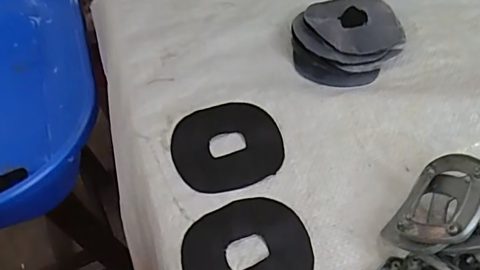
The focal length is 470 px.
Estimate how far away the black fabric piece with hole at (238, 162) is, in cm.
35.4
